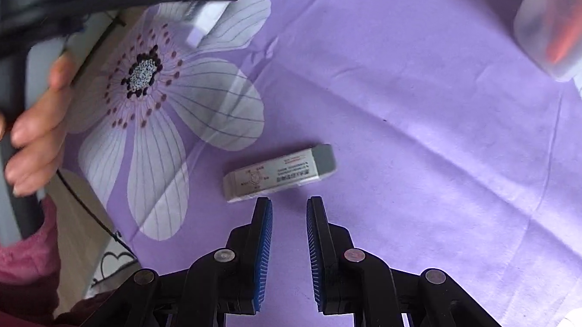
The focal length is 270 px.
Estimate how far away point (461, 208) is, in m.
0.114
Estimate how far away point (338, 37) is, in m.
0.165
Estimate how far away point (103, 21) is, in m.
1.053
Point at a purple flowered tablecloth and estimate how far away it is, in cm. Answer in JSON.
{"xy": [401, 65], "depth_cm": 14.8}
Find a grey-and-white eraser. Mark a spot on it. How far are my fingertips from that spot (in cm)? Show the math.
Where the fingertips would meet: pixel (292, 209), depth ~ 12.9 cm
Grey-and-white eraser: pixel (280, 172), depth ~ 13.5 cm
Ahead = object depth - fingertip depth = 13.5 - 12.9 = 0.6 cm
Right of the fingertips ~ -0.6 cm
Down from the fingertips ~ -1.8 cm
Distance = sqrt(ahead**2 + right**2 + down**2) = sqrt(0.6**2 + (-0.6)**2 + (-1.8)**2) = 2.0 cm
